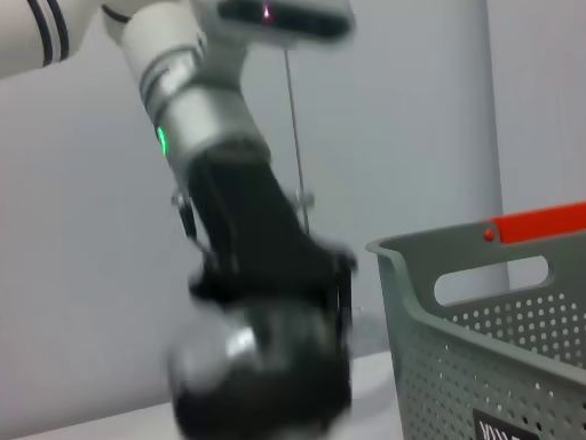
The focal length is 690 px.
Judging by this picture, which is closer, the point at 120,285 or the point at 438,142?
the point at 120,285

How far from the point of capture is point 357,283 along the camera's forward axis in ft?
2.89

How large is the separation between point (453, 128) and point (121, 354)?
19.48 inches

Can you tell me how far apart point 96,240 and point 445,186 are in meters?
0.44

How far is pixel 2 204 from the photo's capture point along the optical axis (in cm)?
73.8

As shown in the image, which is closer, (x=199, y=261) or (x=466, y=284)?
(x=199, y=261)

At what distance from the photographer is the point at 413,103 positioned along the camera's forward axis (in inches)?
34.32

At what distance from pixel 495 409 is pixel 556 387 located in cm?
5.7

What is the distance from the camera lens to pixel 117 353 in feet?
2.60

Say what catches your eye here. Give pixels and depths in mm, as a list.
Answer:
- bin (509, 399): 368 mm

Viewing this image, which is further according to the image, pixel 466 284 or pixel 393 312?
pixel 466 284

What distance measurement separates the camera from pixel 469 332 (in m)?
0.39

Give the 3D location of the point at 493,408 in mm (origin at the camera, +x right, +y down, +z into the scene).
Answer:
(110, 103, 383)

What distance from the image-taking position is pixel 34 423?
2.518ft

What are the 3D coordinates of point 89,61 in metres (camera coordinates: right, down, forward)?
(-0.218, -0.170, 0.746)

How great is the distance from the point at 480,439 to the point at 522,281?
0.55 m

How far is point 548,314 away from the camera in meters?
0.59

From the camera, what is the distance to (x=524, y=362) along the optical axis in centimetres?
34.1
